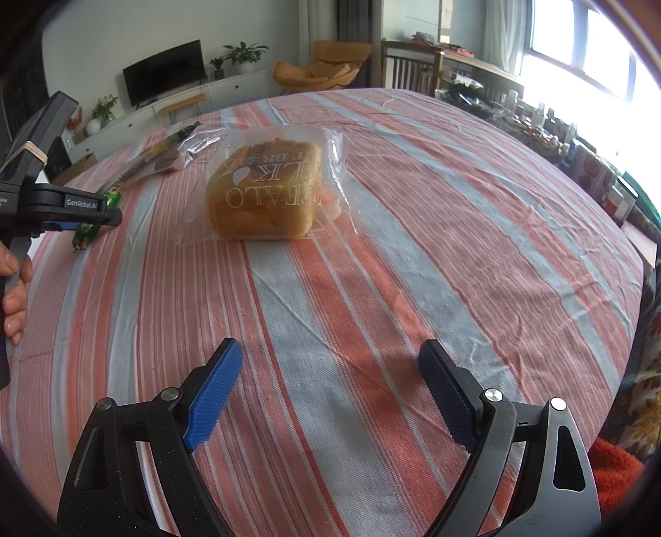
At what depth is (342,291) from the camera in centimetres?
14.1

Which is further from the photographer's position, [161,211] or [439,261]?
[161,211]

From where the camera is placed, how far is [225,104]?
6.602ft

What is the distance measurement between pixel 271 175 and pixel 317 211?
40 mm

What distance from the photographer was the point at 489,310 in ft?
0.421

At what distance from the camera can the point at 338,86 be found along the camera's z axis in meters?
1.501

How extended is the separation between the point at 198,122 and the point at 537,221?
0.390 meters

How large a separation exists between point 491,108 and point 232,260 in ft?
2.966

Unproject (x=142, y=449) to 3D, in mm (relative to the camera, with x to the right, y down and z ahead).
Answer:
(-93, 89, 80)

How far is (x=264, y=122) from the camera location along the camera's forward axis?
33.9cm

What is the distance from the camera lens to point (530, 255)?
0.511 ft

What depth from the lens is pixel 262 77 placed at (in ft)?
6.427

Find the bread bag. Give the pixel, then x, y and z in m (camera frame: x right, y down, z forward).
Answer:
(265,190), at (-0.035, -0.047, 0.137)

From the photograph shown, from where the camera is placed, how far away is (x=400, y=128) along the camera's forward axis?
12.32 inches

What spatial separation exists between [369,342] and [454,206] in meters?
0.144

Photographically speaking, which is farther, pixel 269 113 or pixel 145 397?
pixel 269 113

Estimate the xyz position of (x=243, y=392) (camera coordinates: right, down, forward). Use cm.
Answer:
(-3.9, 5.5, 10.5)
